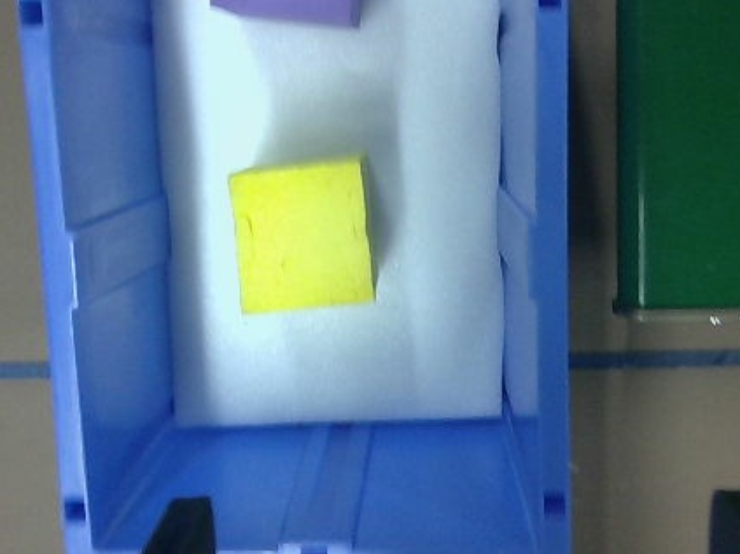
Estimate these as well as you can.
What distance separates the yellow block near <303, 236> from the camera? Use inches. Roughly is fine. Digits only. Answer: 14
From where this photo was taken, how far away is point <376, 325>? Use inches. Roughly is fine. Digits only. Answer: 17
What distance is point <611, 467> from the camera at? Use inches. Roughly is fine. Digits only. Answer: 18
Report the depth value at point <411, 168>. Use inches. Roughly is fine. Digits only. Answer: 16
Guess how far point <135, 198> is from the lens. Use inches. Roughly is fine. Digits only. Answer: 15
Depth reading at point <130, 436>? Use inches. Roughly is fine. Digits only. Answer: 15
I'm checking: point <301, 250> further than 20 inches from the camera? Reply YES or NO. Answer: NO
